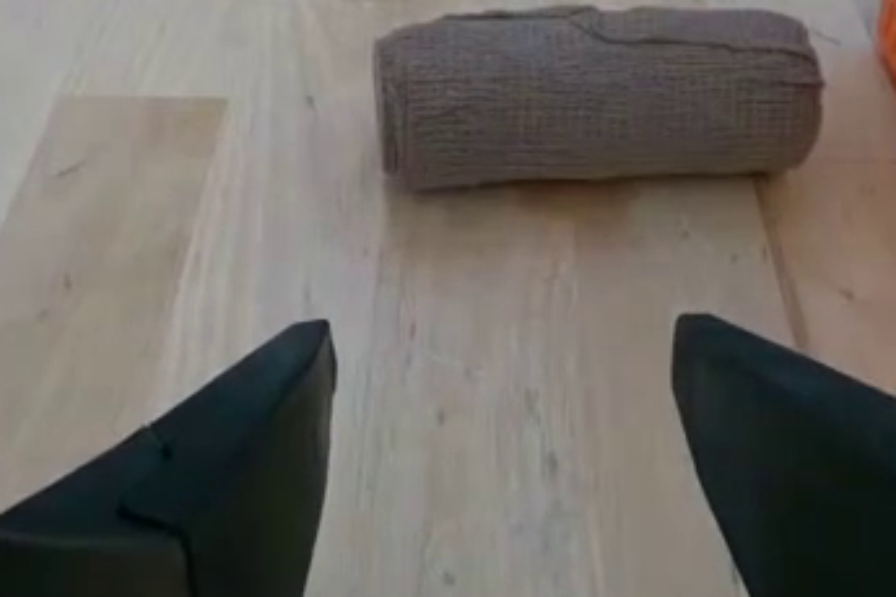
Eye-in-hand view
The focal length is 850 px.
<question>Where do I need to move, side to side and up and down, to be pointing at the brown roll (inches)?</question>
<answer>right 1.2 / up 0.5</answer>
<question>Tool tip moves 2.3 inches along its heading. Still short of the brown roll afterwards?</question>
<answer>Yes</answer>
